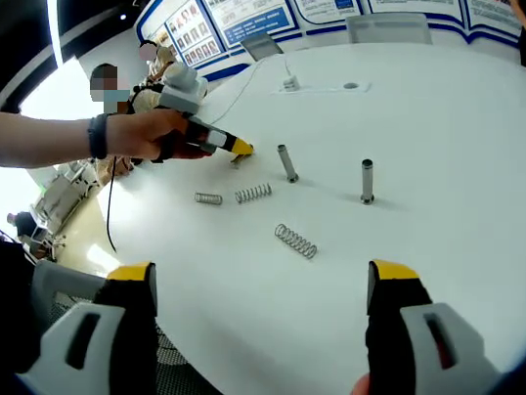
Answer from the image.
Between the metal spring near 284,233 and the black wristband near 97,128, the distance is 26.6 centimeters.
